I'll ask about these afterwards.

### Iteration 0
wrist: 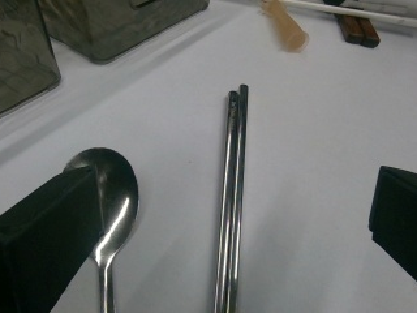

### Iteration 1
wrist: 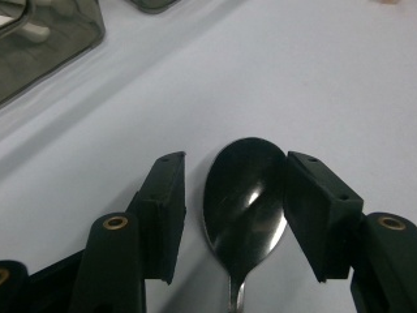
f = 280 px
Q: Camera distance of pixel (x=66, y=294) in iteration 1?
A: 2.4 in.
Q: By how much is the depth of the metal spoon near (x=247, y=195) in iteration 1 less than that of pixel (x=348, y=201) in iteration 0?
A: 2.8 in.
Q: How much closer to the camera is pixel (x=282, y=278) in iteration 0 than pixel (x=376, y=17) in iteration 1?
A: 2.2 in.
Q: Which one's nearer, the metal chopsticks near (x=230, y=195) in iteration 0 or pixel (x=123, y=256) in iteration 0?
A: Pixel (x=123, y=256) in iteration 0.
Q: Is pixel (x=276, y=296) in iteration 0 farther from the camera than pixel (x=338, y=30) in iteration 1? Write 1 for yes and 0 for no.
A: 0
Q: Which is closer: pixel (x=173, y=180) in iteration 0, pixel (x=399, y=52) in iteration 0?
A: Pixel (x=173, y=180) in iteration 0.
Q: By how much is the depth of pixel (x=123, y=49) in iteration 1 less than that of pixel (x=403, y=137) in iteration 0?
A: 2.2 in.
